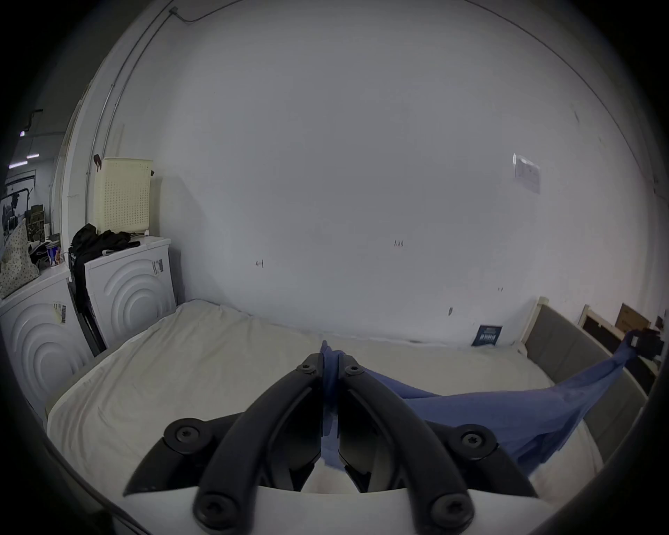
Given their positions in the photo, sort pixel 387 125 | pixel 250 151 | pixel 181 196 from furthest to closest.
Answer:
pixel 181 196
pixel 250 151
pixel 387 125

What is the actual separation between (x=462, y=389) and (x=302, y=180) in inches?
43.30

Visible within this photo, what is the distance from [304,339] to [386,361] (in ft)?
1.191

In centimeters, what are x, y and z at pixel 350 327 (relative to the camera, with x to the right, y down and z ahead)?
(8.0, 29.5, 96.6)

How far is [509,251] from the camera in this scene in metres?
0.745

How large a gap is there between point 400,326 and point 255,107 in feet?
4.451

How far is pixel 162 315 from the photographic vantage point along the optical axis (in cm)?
85.9

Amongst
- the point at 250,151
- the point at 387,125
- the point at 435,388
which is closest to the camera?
the point at 435,388

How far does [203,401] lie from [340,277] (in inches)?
28.99

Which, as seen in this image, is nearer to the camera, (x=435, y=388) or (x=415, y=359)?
(x=435, y=388)

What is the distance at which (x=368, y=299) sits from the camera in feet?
3.004

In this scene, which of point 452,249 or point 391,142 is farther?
point 452,249

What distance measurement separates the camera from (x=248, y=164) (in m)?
0.837

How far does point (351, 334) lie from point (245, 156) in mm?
1050

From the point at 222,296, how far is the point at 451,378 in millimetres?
1245

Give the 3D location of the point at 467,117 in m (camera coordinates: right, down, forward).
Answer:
(0.629, -0.720, 0.615)

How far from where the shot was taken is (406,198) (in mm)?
779

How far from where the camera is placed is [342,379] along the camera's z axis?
81mm

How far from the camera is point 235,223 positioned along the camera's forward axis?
0.925m

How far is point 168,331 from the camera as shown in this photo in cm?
64.2

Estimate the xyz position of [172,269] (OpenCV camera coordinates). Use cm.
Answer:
(-112.9, 0.8, 107.8)

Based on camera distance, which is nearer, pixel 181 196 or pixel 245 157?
pixel 245 157

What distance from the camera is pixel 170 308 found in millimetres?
940
